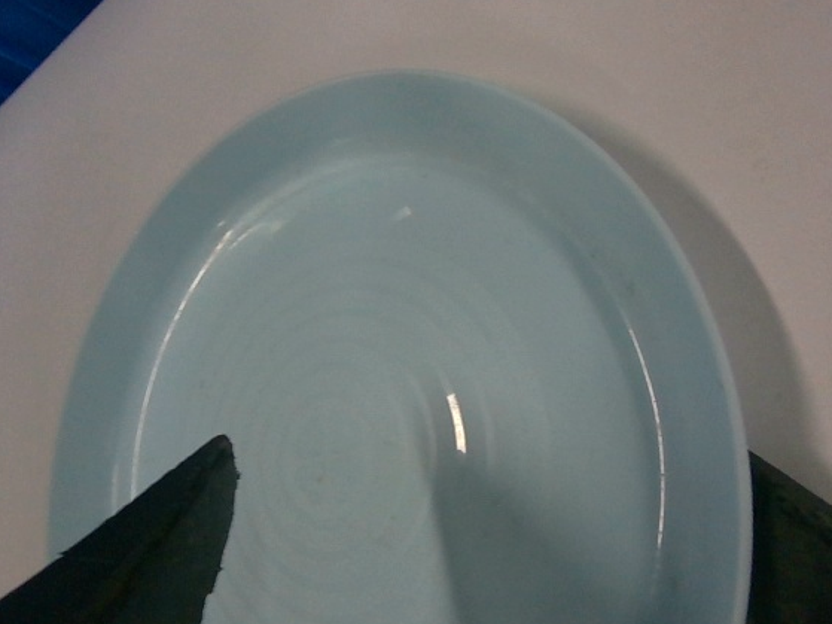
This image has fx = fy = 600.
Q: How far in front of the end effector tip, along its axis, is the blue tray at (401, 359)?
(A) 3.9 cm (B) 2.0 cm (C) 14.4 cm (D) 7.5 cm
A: (A)
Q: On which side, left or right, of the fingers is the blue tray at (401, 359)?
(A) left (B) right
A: (A)
